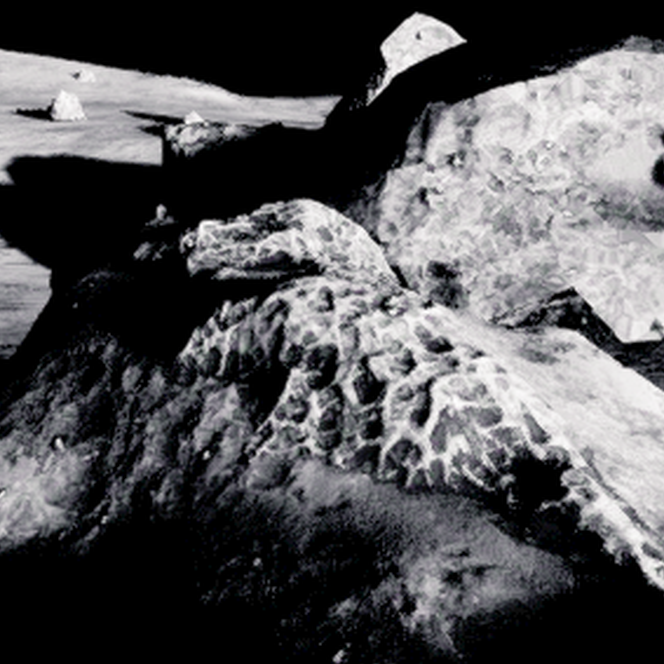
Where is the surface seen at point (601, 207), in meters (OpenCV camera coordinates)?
(4.56, -2.25, 14.37)

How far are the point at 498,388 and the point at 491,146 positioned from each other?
39.0 ft

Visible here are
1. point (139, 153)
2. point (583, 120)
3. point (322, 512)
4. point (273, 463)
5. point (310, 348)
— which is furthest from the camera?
point (139, 153)

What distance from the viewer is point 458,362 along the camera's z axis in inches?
133

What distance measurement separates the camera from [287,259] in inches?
191

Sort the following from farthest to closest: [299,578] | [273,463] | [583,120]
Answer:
[583,120]
[273,463]
[299,578]

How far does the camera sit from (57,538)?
350 cm

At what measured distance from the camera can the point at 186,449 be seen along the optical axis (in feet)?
11.5

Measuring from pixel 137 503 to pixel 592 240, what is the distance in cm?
1218

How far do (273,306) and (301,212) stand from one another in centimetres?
224

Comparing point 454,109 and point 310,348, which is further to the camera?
point 454,109

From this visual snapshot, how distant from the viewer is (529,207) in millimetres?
14442

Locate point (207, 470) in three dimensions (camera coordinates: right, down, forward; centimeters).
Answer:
(-58, 62, 340)

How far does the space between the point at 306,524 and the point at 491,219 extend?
39.7 feet

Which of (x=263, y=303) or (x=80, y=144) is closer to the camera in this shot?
(x=263, y=303)

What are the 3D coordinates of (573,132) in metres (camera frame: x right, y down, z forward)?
(4.11, -3.59, 14.27)

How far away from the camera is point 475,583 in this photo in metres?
2.68

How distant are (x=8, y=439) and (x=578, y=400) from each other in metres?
3.16

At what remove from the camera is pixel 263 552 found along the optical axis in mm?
2978

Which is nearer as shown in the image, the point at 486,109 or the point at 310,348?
the point at 310,348

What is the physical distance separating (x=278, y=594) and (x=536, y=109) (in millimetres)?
12946

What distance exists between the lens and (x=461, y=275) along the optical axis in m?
14.1

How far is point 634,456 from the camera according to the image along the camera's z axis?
155 inches
